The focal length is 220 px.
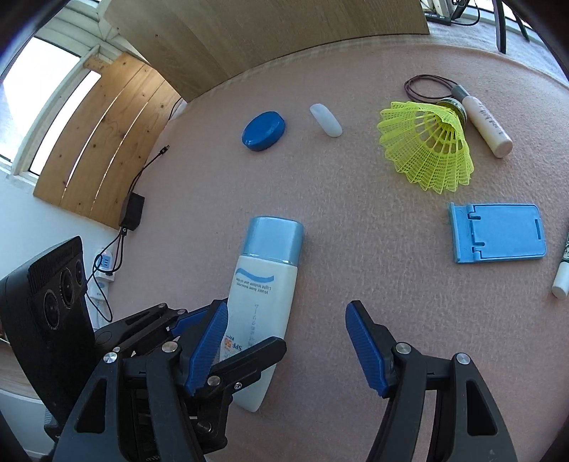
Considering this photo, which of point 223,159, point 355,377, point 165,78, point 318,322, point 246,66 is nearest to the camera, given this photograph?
point 355,377

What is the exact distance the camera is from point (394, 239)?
0.407ft

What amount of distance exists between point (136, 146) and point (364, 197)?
52.3 centimetres

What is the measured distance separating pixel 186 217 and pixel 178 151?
0.536ft

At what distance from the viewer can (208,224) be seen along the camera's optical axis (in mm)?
219

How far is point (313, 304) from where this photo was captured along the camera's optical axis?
14.2 cm

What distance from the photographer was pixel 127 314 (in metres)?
0.290

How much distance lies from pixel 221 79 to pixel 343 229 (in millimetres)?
402

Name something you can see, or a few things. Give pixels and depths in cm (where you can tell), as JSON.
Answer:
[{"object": "bottle", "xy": [262, 295], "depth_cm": 13.6}, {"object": "white tube", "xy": [487, 126]}]

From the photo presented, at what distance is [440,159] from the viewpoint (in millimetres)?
106

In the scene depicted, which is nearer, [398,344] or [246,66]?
[398,344]

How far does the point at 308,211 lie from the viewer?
161mm

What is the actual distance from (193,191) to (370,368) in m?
0.262

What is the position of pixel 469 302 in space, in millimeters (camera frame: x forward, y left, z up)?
(90, -103, -31)

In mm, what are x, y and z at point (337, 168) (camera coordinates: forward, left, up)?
(157, -39, 60)

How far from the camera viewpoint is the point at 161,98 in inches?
15.85

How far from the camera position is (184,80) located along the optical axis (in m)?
0.332

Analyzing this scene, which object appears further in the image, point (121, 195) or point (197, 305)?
point (121, 195)
